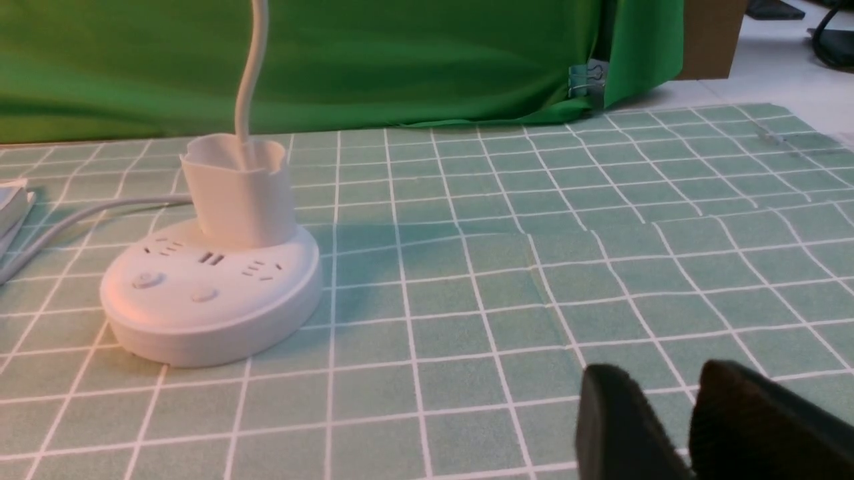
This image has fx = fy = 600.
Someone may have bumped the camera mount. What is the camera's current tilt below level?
Approx. 33 deg.
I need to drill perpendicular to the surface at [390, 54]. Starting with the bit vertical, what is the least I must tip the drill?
Approx. 87 deg.
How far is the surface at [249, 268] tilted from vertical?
Approx. 89 deg.
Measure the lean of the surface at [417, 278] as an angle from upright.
Approx. 90 deg.
